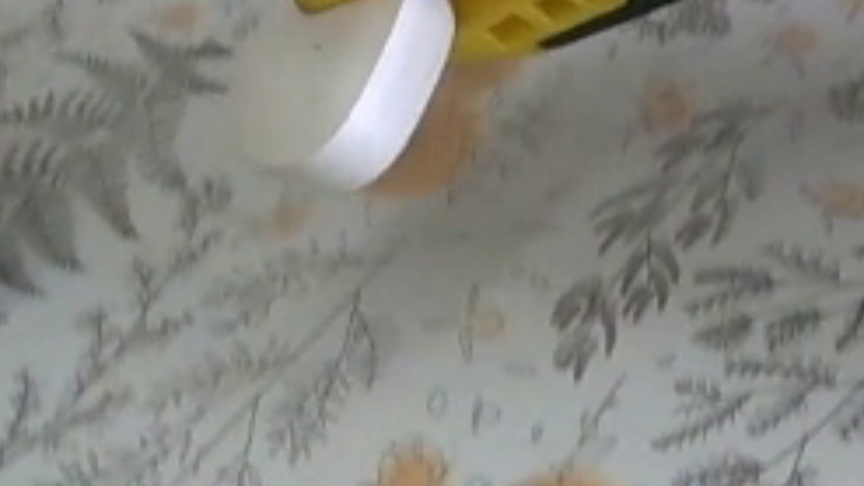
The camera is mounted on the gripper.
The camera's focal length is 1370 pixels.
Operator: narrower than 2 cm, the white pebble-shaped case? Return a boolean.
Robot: False
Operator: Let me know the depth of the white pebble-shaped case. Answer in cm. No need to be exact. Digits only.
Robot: 29
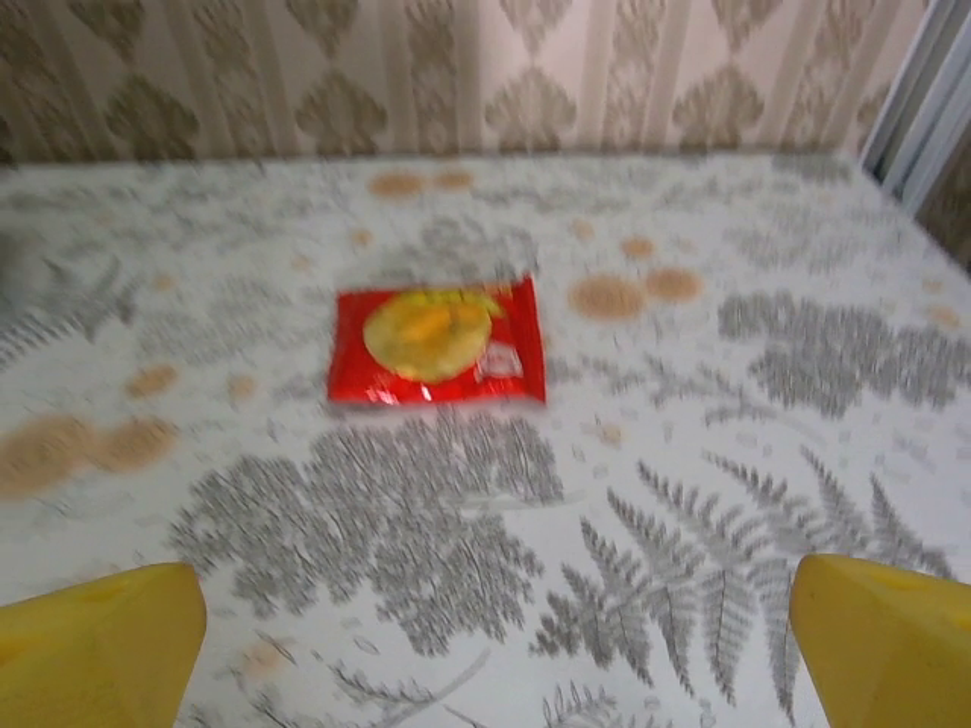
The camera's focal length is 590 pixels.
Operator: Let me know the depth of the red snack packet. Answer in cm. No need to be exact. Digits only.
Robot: 28
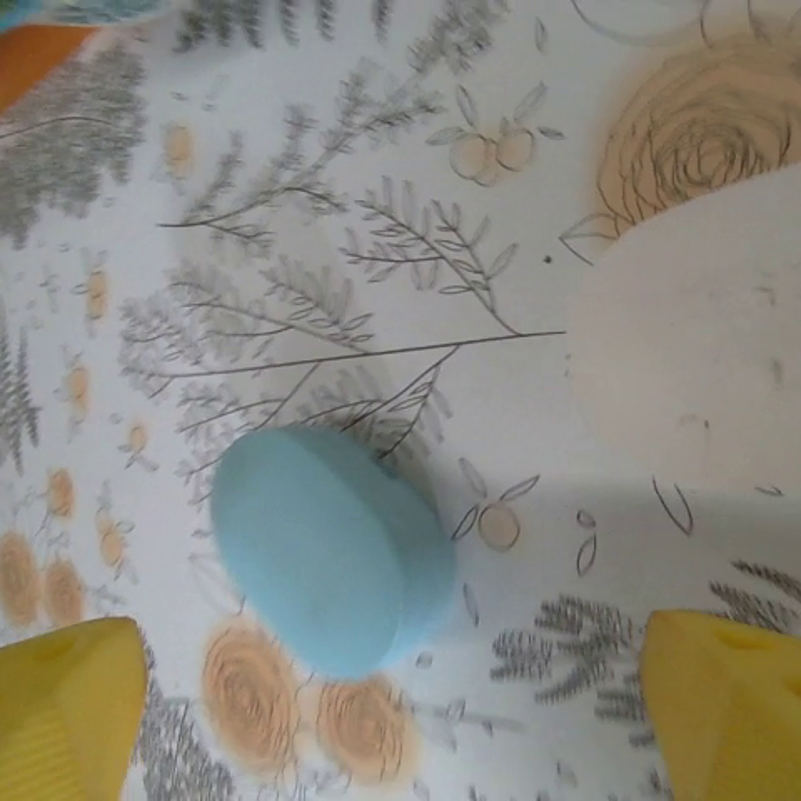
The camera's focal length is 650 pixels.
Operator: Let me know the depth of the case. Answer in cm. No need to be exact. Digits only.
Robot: 13
